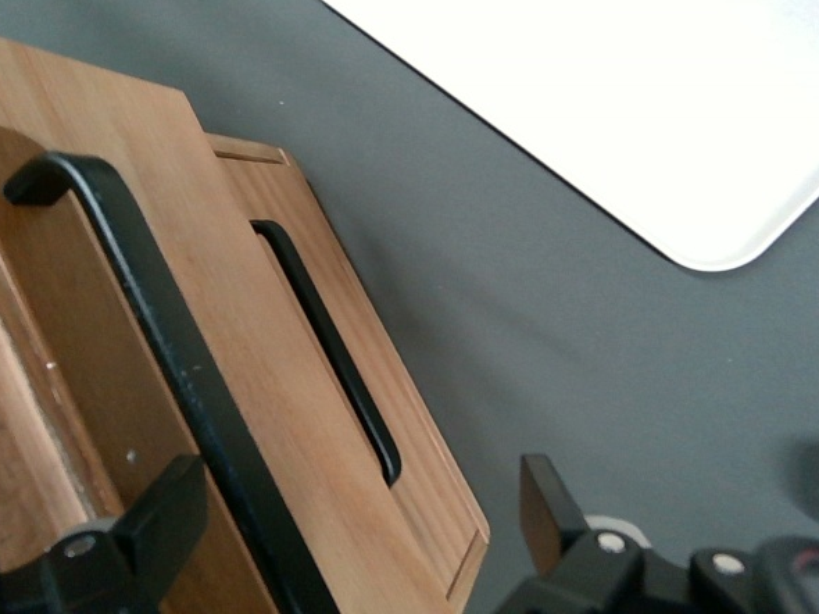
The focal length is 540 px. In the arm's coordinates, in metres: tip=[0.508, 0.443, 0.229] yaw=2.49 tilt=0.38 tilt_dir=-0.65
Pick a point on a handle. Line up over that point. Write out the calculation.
Handle: pixel (271, 231)
Going straight down, the gripper lands at: (508, 311)
Gap right in the picture: about -0.112 m
Gap up in the picture: about 0.063 m
Picture right, in the arm's axes = (cos(yaw), sin(yaw)) = (cos(2.49), sin(2.49)) = (-0.795, 0.606)
Picture up, in the arm's axes = (-sin(yaw), cos(yaw)) = (-0.606, -0.795)
Move = gap right * picture right + gap up * picture up = -0.112 * (-0.795, 0.606) + 0.063 * (-0.606, -0.795) = (0.051, -0.118) m
Target = tip + move = (0.508, 0.443) + (0.051, -0.118) = (0.559, 0.325) m
Distance to move = sqrt(0.051^2 + (-0.118)^2) = 0.129 m
Lined up before moving (within 0.02 m)? 0.129 >= 0.02, so no
